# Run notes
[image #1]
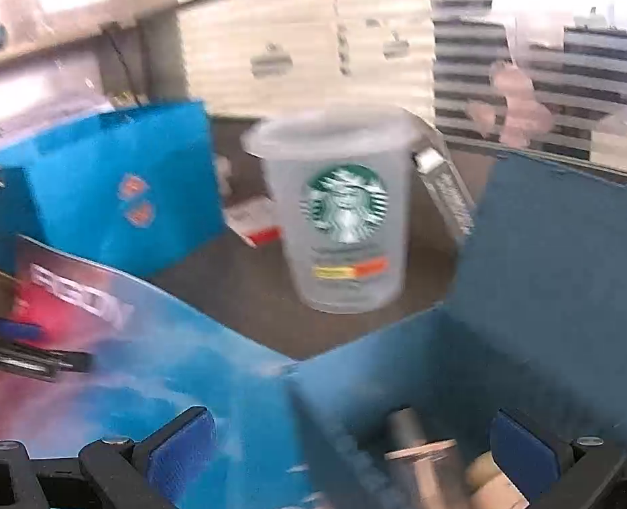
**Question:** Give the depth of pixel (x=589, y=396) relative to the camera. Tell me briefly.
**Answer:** Looks like 20.8 centimeters.

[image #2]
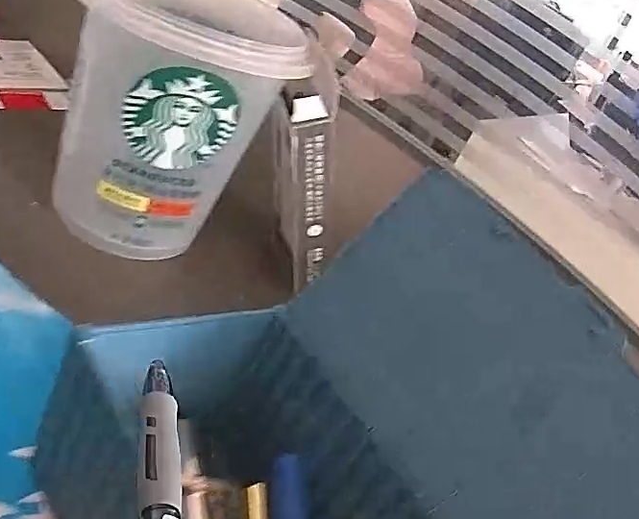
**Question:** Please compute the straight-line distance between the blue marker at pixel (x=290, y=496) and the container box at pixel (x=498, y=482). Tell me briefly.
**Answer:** Roughly 9.3 centimeters.

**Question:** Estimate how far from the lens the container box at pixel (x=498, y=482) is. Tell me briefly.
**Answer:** Roughly 27.6 centimeters from the viewpoint.

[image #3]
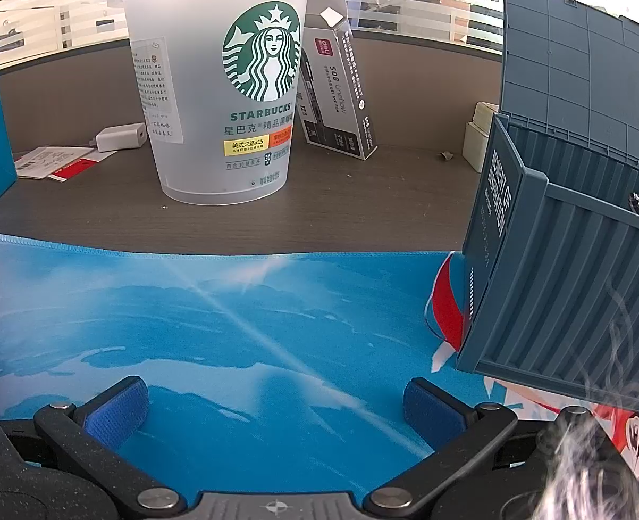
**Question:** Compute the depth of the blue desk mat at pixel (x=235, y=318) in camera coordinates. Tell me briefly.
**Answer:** About 19.3 centimeters.

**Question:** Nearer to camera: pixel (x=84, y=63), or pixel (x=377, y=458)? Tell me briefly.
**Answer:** The closer one is pixel (x=377, y=458).

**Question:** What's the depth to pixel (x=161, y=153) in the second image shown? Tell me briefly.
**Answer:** About 44.2 centimeters.

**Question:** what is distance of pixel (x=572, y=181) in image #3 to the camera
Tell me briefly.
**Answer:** 20.7 centimeters or so.

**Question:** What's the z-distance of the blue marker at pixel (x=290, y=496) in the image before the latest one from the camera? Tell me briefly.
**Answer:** That's 30.3 centimeters.

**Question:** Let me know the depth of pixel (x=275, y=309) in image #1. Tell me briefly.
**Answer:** I'd estimate 51.4 centimeters.

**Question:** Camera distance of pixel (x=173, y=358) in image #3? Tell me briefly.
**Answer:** About 16.7 centimeters.

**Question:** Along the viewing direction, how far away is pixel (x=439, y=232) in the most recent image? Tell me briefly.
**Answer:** Approximately 28.7 centimeters.

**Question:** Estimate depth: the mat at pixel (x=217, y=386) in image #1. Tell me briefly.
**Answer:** About 40.7 centimeters from the camera.

